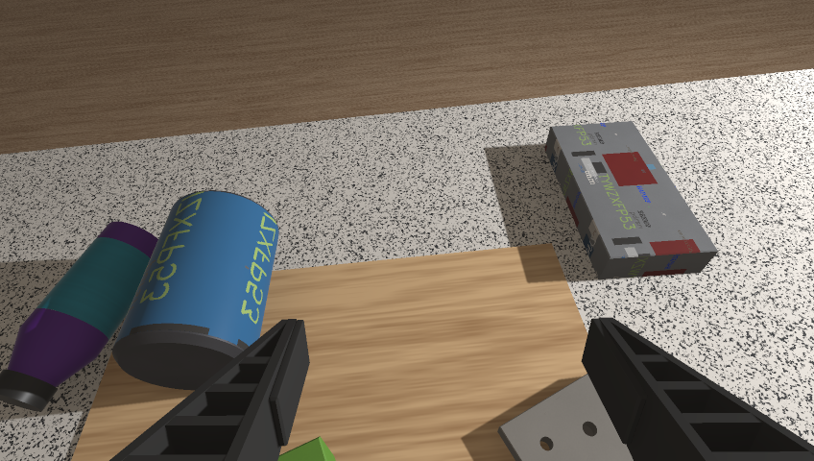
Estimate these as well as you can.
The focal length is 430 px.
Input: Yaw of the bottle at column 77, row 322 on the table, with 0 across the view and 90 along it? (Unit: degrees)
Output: 78
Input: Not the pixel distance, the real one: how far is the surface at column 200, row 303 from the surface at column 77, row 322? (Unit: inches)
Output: 3.9
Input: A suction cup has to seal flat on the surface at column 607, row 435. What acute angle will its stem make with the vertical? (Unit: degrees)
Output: 0
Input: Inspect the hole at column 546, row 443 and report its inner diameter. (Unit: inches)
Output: 0.3
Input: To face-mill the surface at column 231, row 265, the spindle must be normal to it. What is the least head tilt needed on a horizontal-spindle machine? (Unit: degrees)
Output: 47
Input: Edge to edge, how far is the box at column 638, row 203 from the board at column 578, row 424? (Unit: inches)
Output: 3.0
